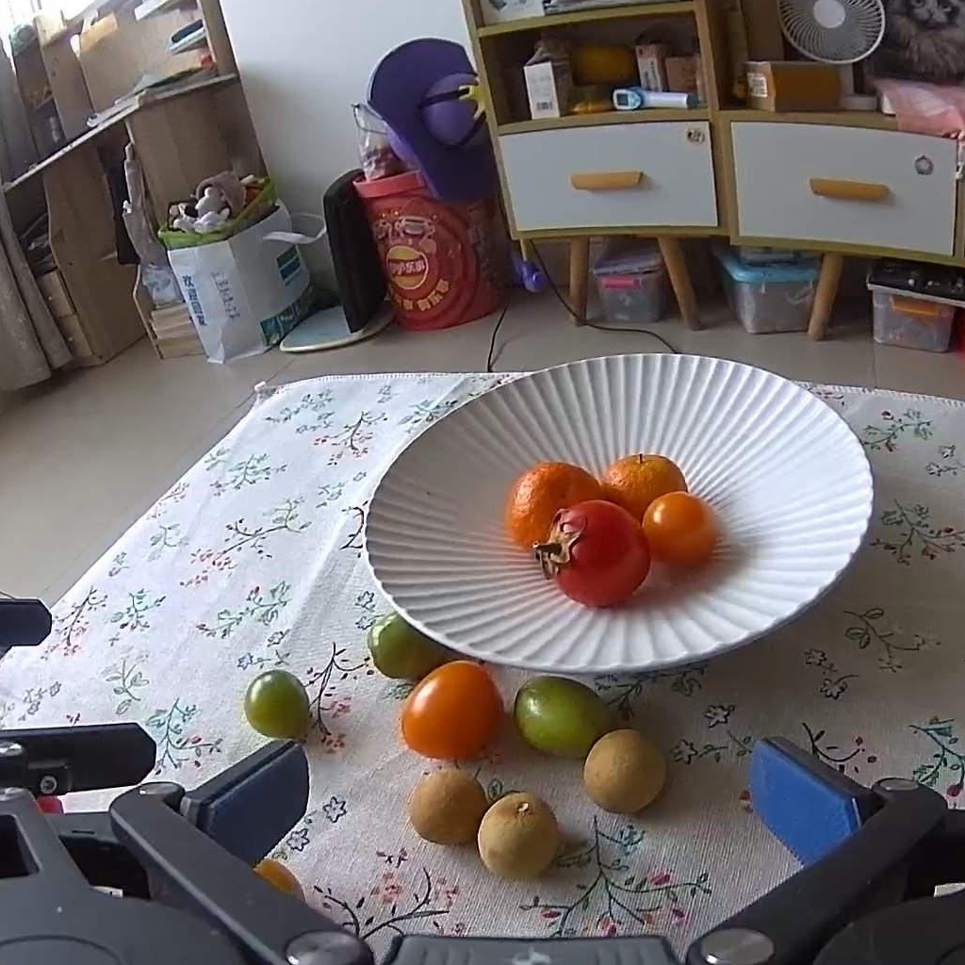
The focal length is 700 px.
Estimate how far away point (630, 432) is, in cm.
33.8
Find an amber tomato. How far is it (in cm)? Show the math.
Position in the image: (452, 713)
Endpoints: (415, 751), (490, 676)
Apparent size = sqrt((490 - 415)**2 + (751 - 676)**2) = 106 px
Real size ~ 3.7 cm
Depth = focal length * real size / apparent size = 700 * 3.7 / 106 = 24.4 cm
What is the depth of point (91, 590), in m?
0.37
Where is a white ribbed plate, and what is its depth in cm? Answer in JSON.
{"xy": [782, 470], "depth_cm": 28.4}
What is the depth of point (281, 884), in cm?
19.7
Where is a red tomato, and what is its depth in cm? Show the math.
Position in the image: (594, 551)
Endpoints: (554, 521), (639, 585)
Apparent size = sqrt((639 - 554)**2 + (585 - 521)**2) = 106 px
Real size ~ 3.8 cm
Depth = focal length * real size / apparent size = 700 * 3.8 / 106 = 25.1 cm
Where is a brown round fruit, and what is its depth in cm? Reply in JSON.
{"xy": [448, 803], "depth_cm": 21.0}
